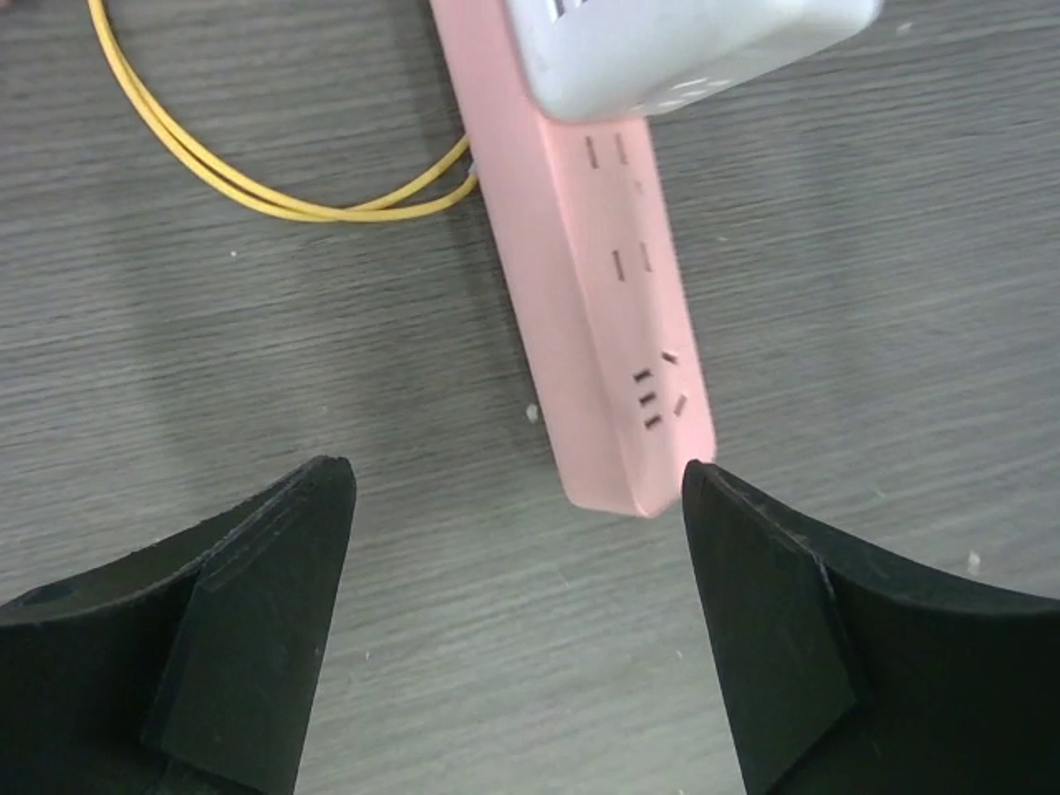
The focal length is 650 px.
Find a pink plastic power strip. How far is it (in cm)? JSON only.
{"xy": [572, 191], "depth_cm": 15.6}
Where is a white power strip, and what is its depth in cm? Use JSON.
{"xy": [602, 58], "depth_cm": 13.3}
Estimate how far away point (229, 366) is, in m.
0.181
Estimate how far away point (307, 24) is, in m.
0.172
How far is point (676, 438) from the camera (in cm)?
17.5
